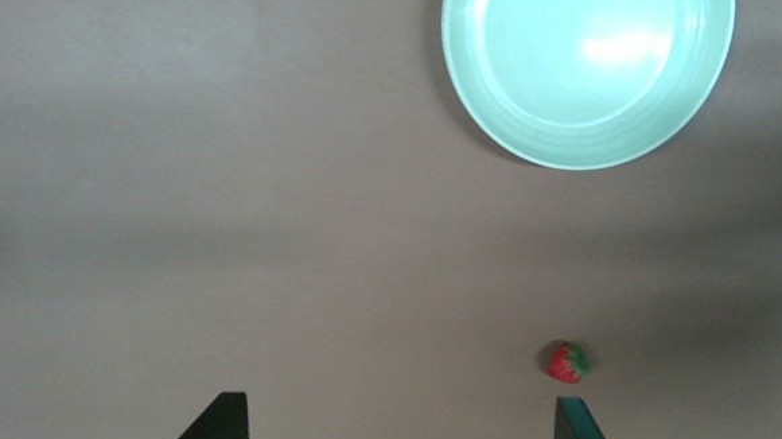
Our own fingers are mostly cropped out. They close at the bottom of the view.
- Checking alignment with the plate at pixel 590,7: does the arm go left or right?
- Right
- Need the vertical delta between the gripper's pointing axis and the plate at pixel 590,7 in gripper coordinates. Measure in centimeters.
- Up: 20.0 cm
- How far is it, along the gripper's heading, from the fingertips to the plate at pixel 590,7, in centimeters?
- 22.2 cm
